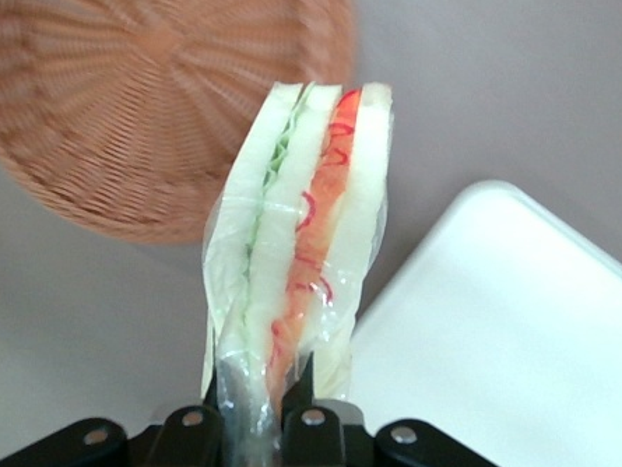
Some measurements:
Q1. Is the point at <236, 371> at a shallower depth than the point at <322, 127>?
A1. yes

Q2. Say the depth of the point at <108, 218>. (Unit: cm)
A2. About 41.4 cm from the camera.

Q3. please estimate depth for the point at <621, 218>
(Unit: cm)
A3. Somewhere near 42.9 cm.

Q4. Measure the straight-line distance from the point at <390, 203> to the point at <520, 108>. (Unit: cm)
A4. Around 12.4 cm.

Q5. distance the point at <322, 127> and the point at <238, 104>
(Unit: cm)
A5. It comes to 25.8 cm.

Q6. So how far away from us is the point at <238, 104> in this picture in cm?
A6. Somewhere near 41.6 cm.

